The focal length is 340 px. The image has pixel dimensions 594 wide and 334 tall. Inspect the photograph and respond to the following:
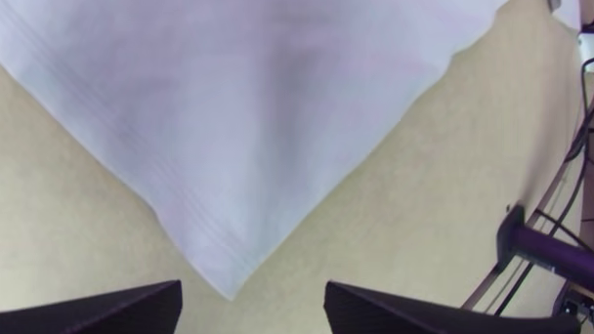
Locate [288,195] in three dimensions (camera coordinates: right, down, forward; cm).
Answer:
(-0.4, 1.3, 15.5)

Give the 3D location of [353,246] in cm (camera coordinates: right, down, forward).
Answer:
(3.1, 4.3, 17.8)

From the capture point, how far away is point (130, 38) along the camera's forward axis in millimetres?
113

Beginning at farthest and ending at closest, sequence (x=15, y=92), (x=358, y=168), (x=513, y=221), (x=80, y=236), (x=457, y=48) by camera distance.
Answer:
1. (x=513, y=221)
2. (x=457, y=48)
3. (x=358, y=168)
4. (x=80, y=236)
5. (x=15, y=92)

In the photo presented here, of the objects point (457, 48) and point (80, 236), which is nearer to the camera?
point (80, 236)

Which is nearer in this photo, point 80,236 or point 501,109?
point 80,236

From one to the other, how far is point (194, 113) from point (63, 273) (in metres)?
0.09

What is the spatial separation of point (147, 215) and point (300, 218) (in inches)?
2.79

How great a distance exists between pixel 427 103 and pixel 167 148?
14.4cm

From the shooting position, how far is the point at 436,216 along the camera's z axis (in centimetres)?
20.6

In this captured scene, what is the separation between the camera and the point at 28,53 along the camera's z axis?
9.4cm

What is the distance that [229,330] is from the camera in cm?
15.4

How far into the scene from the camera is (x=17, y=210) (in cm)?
10.1

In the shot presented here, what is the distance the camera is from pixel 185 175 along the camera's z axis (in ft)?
0.43

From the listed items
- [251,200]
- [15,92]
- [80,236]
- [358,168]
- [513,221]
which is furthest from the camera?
[513,221]

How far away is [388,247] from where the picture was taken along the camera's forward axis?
191mm

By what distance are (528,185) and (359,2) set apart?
0.791 ft

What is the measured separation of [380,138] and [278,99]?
0.199 ft

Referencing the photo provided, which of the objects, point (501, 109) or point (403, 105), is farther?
point (501, 109)

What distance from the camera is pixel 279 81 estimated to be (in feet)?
0.47

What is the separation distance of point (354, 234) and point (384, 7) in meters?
0.12

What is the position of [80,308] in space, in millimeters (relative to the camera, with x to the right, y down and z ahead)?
(-42, 28, 53)

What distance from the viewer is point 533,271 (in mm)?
329
